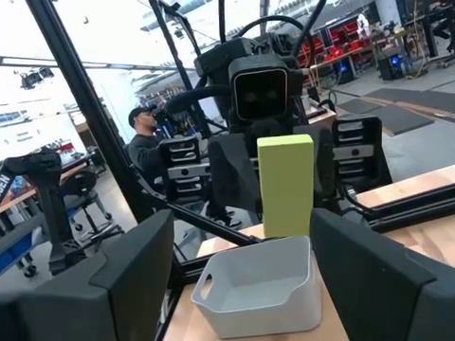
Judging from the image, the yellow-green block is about 6.0 cm long.
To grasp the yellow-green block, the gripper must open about 2.9 cm.
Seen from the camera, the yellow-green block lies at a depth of 16.7 cm.
